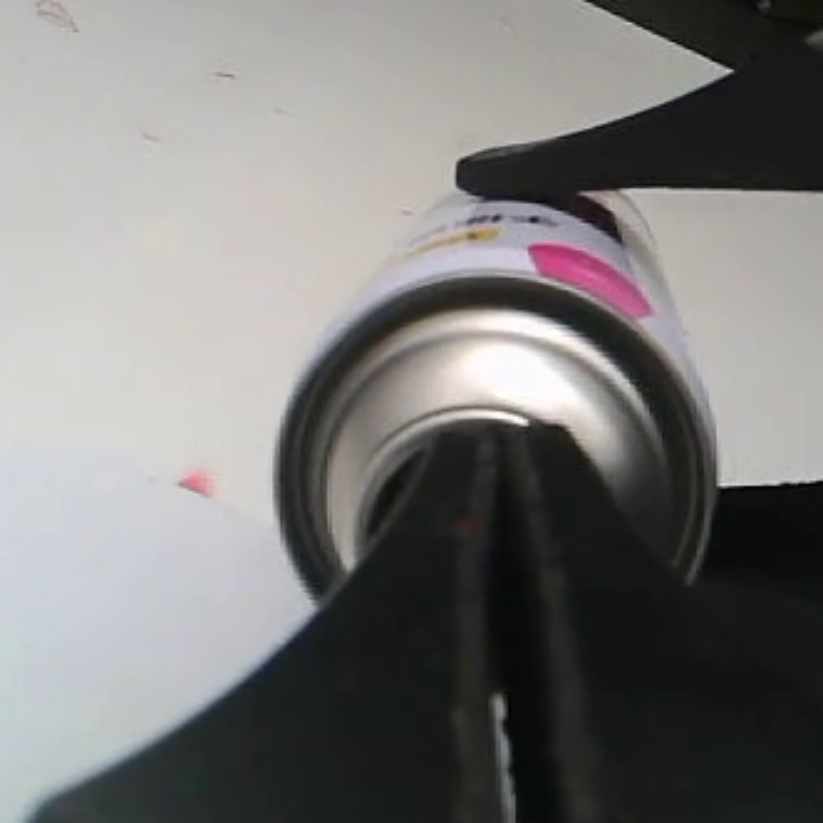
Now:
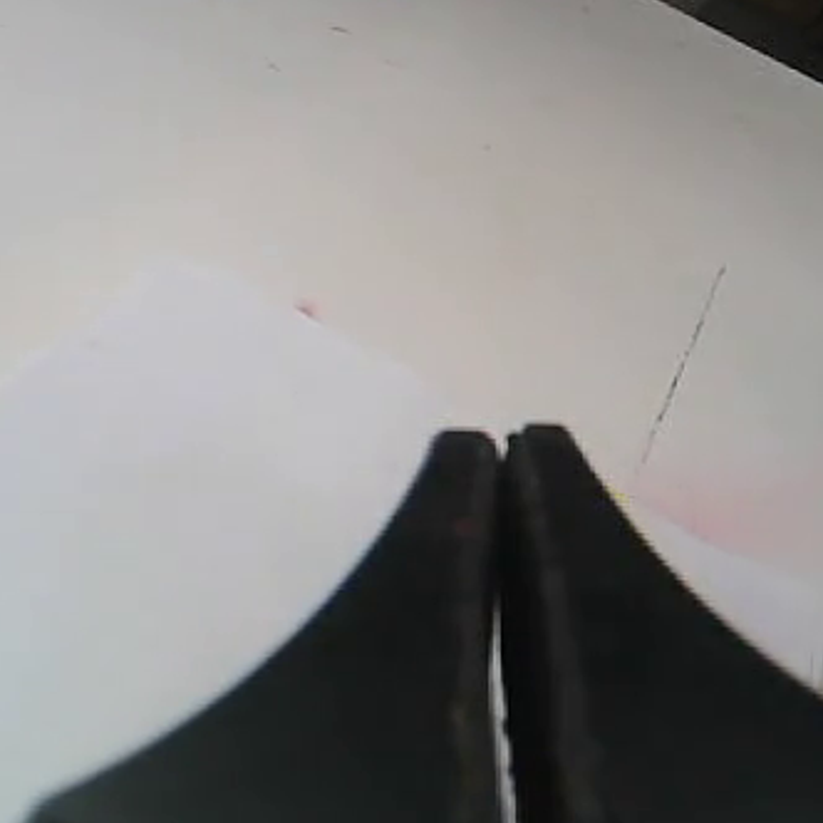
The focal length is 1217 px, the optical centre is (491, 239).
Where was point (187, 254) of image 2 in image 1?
[37, 416]
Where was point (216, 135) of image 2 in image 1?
[73, 237]
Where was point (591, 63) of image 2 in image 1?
[512, 86]
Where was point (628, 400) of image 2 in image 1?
hidden
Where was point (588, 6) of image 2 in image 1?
[503, 14]
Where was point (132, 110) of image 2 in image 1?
out of view
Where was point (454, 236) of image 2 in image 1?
hidden
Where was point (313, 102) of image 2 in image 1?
[193, 177]
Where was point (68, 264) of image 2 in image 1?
out of view
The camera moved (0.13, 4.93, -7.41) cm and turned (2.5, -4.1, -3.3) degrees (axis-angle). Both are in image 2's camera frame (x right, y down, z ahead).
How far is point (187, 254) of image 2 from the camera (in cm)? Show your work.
In image 1: (37, 416)
Lens distortion: small
Corrected for the turn = (37, 416) rotated by (-2.5, 4.1, 3.3) degrees = (120, 442)
Parallax in y = 442 - 254 = 188 px
Pixels from centre = 442 - 239 = 203 px
Depth = (focal length · move down - pixels from centre · move ahead) / parallax = (1217 · 4.93 - 203 · (-7.41)) / 188 = (5999.81 - (-1504.23)) / 188 = 7504.04 / 188 = 39.9 cm
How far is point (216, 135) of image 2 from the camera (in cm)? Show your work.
In image 1: (73, 237)
Lens distortion: small
Corrected for the turn = (73, 237) rotated by (-2.5, 4.1, 3.3) degrees = (167, 269)
Parallax in y = 269 - 135 = 134 px
Pixels from centre = 269 - 239 = 30 px
Depth = (focal length · move down - pixels from centre · move ahead) / parallax = (1217 · 4.93 - 30 · (-7.41)) / 134 = (5999.81 - (-222.3)) / 134 = 6222.11 / 134 = 46.4 cm
